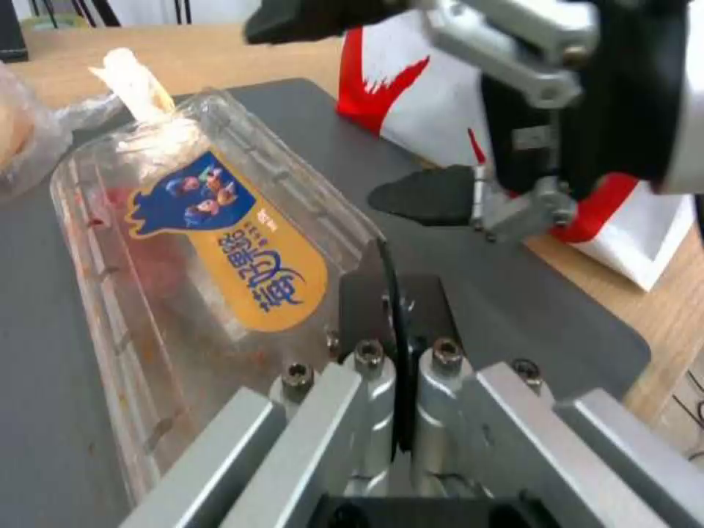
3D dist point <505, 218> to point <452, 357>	9 cm
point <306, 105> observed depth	39 cm
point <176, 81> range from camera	41 cm
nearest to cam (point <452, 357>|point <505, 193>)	point <452, 357>
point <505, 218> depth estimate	16 cm
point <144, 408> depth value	15 cm
